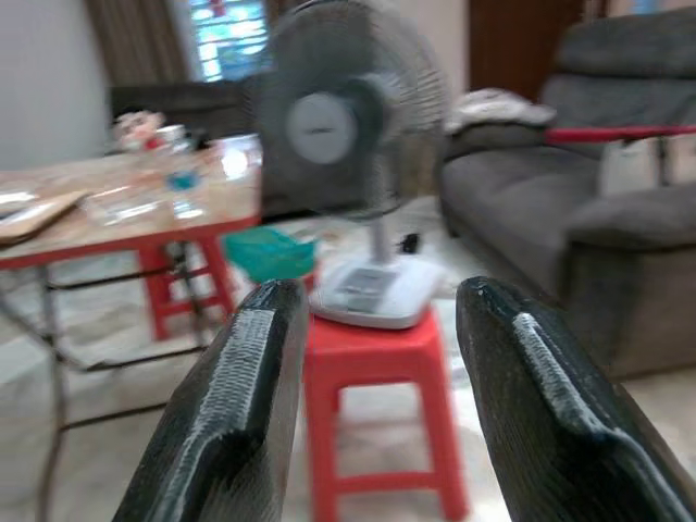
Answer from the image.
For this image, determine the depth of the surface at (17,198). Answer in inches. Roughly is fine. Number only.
32
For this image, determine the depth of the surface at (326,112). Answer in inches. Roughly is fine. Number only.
26
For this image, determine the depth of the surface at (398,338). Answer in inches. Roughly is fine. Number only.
33
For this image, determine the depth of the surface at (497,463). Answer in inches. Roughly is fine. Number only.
3
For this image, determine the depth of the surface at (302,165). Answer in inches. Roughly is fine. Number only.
31
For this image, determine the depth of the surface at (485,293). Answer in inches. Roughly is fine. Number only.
3
